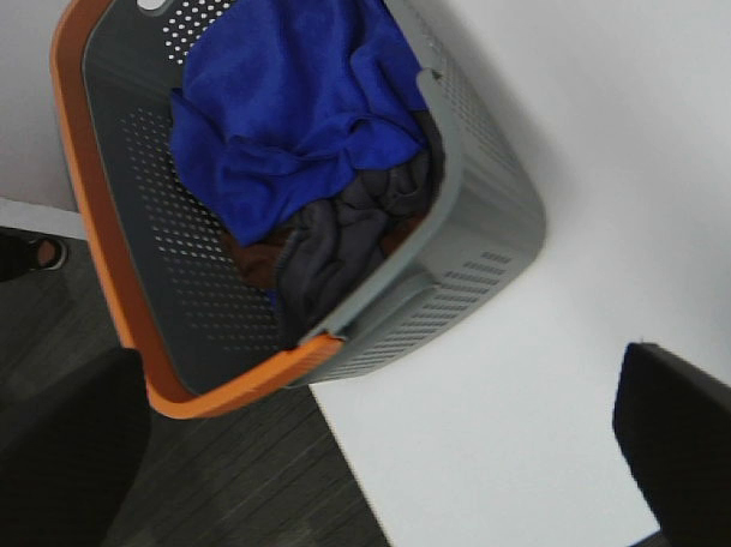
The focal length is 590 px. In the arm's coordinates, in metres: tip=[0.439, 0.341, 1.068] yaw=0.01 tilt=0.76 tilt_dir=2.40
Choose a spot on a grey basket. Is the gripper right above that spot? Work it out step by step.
Grey basket: pixel (480, 211)
Spot straight below the gripper: (657, 340)
Gap right in the image ≈ -0.062 m
Gap up in the image ≈ 0.071 m
Image right, in the arm's axes = (cos(yaw), sin(yaw)) = (cos(0.01), sin(0.01)) = (1.000, 0.010)
Image up, in the arm's axes = (-sin(yaw), cos(yaw)) = (-0.010, 1.000)
Move = gap right × image right + gap up × image up = -0.062 × (1.000, 0.010) + 0.071 × (-0.010, 1.000) = (-0.063, 0.070) m
Goal = tip + move = (0.439, 0.341) + (-0.063, 0.070) = (0.376, 0.411) m
Length of the move = √((-0.063)² + 0.070²) = 0.094 m
Lined up (within 0.02 m)? 0.094 ≥ 0.02, so no
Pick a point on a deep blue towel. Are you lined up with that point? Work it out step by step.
Deep blue towel: pixel (293, 97)
Spot straight below the gripper: (657, 340)
Gap right in the image ≈ -0.265 m
Gap up in the image ≈ 0.196 m
Image right, in the arm's axes = (cos(yaw), sin(yaw)) = (cos(0.01), sin(0.01)) = (1.000, 0.010)
Image up, in the arm's axes = (-sin(yaw), cos(yaw)) = (-0.010, 1.000)
Move = gap right × image right + gap up × image up = -0.265 × (1.000, 0.010) + 0.196 × (-0.010, 1.000) = (-0.267, 0.193) m
Goal = tip + move = (0.439, 0.341) + (-0.267, 0.193) = (0.172, 0.534) m
Length of the move = √((-0.267)² + 0.193²) = 0.329 m
Lined up (within 0.02 m)? 0.329 ≥ 0.02, so no
